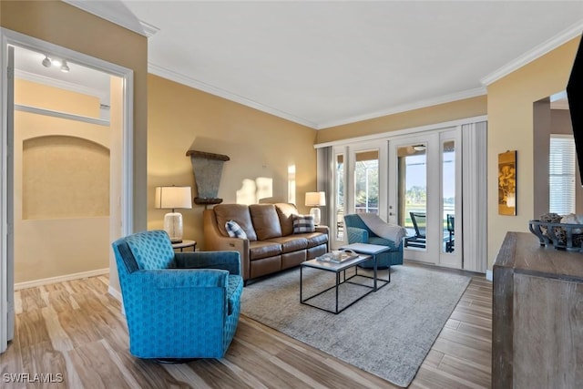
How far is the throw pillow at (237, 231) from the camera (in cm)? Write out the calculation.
Endpoints: (228, 220), (244, 239)
True size ~ 33.3 cm
Apparent size = sqrt((244 - 228)**2 + (239 - 220)**2) = 25 px
Focal length ~ 280 px
Depth = focal length * true size / apparent size = 280 * 33.3 / 25 = 373.0 cm
